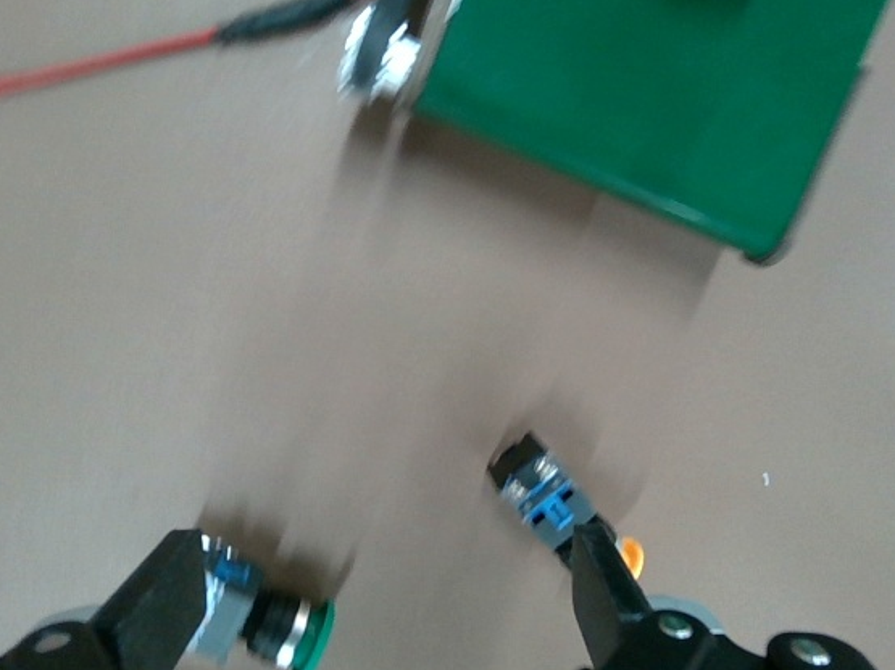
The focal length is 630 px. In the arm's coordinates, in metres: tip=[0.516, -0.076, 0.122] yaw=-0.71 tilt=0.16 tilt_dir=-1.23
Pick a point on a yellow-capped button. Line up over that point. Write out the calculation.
Yellow-capped button: at (547, 495)
Going straight down, the gripper lands at: (370, 392)
Gap right in the image ≈ 0.073 m
Gap up in the image ≈ -0.041 m
Image right, in the arm's axes = (cos(yaw), sin(yaw)) = (cos(-0.71), sin(-0.71)) = (0.758, -0.652)
Image up, in the arm's axes = (-sin(yaw), cos(yaw)) = (0.652, 0.758)
Move = gap right * image right + gap up * image up = 0.073 * (0.758, -0.652) + (-0.041) * (0.652, 0.758) = (0.029, -0.079) m
Goal = tip + move = (0.516, -0.076) + (0.029, -0.079) = (0.545, -0.155) m
Length of the move = sqrt(0.029^2 + (-0.079)^2) = 0.084 m
Lined up to begin with (within 0.02 m)? 0.084 >= 0.02, so no
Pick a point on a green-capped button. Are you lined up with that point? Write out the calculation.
Green-capped button: at (274, 632)
Going straight down, the gripper lands at: (370, 392)
Gap right in the image ≈ -0.049 m
Gap up in the image ≈ -0.098 m
Image right, in the arm's axes = (cos(yaw), sin(yaw)) = (cos(-0.71), sin(-0.71)) = (0.758, -0.652)
Image up, in the arm's axes = (-sin(yaw), cos(yaw)) = (0.652, 0.758)
Move = gap right * image right + gap up * image up = -0.049 * (0.758, -0.652) + (-0.098) * (0.652, 0.758) = (-0.101, -0.042) m
Goal = tip + move = (0.516, -0.076) + (-0.101, -0.042) = (0.415, -0.118) m
Length of the move = sqrt((-0.101)^2 + (-0.042)^2) = 0.109 m
Lined up (within 0.02 m)? 0.109 >= 0.02, so no
